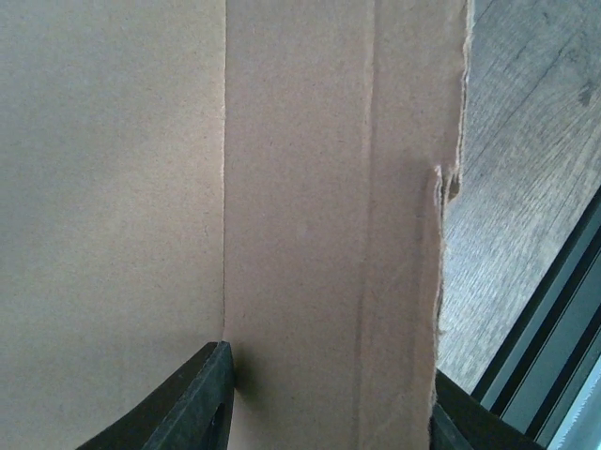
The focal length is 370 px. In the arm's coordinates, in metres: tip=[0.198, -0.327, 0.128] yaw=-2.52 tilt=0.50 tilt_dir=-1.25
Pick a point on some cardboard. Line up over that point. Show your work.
Cardboard: at (317, 266)
Going straight down, the gripper lands at: (306, 362)
Error right in the image ≈ 0.001 m
Error up in the image ≈ 0.025 m
Image right, in the arm's axes = (cos(yaw), sin(yaw)) = (cos(-2.52), sin(-2.52)) = (-0.813, -0.582)
Image up, in the arm's axes = (-sin(yaw), cos(yaw)) = (0.582, -0.813)
Move = error right × image right + error up × image up = 0.001 × (-0.813, -0.582) + 0.025 × (0.582, -0.813) = (0.014, -0.021) m
Target = tip + move = (0.198, -0.327) + (0.014, -0.021) = (0.212, -0.348) m
Length of the move = √(0.014² + (-0.021)²) = 0.025 m
Lined up before moving (within 0.02 m)? 0.025 ≥ 0.02, so no
